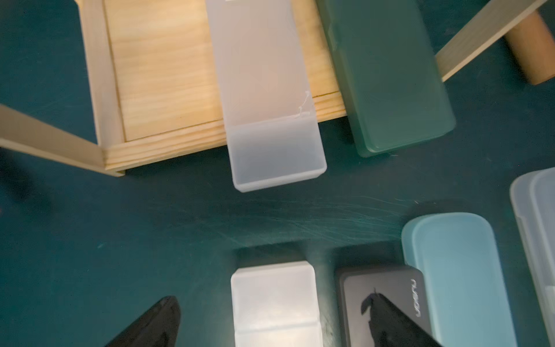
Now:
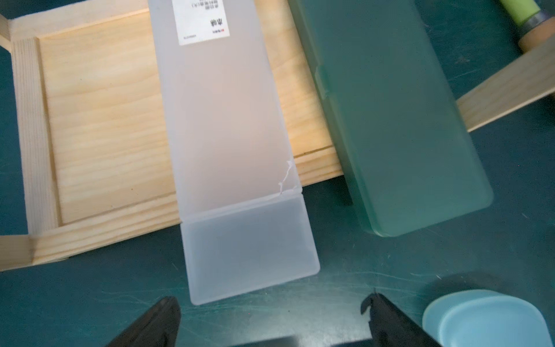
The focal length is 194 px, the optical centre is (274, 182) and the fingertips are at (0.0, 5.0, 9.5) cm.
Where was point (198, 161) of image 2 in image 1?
[238, 87]
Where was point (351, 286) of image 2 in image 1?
[348, 206]
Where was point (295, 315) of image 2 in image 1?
[304, 225]
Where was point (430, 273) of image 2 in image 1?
[410, 199]
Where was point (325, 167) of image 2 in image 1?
[332, 107]
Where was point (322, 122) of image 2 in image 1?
[331, 73]
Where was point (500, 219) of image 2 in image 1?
[467, 159]
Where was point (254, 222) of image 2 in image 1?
[280, 134]
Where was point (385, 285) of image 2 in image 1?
[374, 206]
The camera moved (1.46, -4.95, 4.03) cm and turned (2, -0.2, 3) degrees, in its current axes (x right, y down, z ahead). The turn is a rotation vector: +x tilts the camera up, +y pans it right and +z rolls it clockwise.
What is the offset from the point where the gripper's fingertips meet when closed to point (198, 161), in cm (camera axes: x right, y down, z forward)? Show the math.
Same point in image 1: (238, 87)
Lens distortion: small, but non-square pixels can throw off triangulation
Depth: about 11.6 cm
Right of the camera = (x - centre x) * depth / focal length = (198 - 274) * 11.6 / 194 = -4.5 cm
Down from the camera = (y - centre y) * depth / focal length = (161 - 182) * 11.6 / 194 = -1.3 cm
From the fingertips = (right, down, depth) - fingertips = (-4.5, -1.3, 11.6) - (0.0, 5.0, 9.5) = (-4.5, -6.3, 2.1) cm
Between the fingers? no
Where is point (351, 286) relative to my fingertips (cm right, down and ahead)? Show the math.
Same point in image 1: (348, 206)
Lens distortion: small
Corrected for the turn = (348, 206) rotated by (-2, 0.2, -3) degrees = (350, 209)
Disparity in y = 209 - 286 = -77 px
Pixels from centre = 209 - 182 = 27 px
Depth = (focal length * move down - pixels from centre * move ahead) / disparity = (194 * (-4.95) - 27 * 4.03) / (-77) = (-960.3 - 108.81) / (-77) = -1069.11 / (-77) = 13.9 cm
Right of the camera: about 5.5 cm
Down from the camera: about 6.9 cm
From the fingertips = (right, down, depth) - fingertips = (5.5, 6.9, 13.9) - (0.0, 5.0, 9.5) = (5.5, 1.9, 4.4) cm
Between the fingers? no
